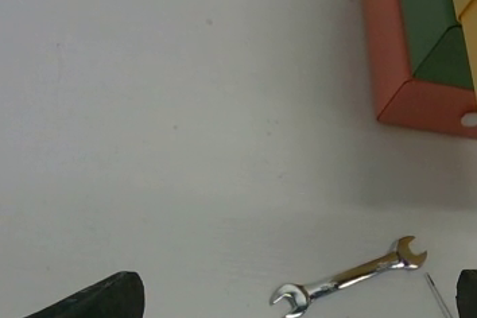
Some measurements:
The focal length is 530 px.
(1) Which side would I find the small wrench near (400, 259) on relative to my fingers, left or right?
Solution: Right.
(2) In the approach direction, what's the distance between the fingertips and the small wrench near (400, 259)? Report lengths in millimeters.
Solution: 193 millimeters.
